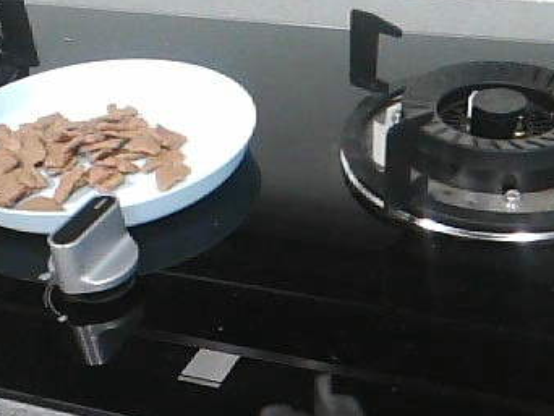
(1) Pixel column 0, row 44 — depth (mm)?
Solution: ~603 mm
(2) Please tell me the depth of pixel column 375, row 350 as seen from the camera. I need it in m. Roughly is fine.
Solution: ~0.33 m
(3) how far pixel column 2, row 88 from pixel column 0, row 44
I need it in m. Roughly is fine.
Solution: ~0.09 m
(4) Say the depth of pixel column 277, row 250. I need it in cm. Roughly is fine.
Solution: ~40 cm
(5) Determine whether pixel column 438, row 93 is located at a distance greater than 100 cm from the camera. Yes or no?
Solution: No
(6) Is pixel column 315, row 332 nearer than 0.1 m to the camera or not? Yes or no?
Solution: No
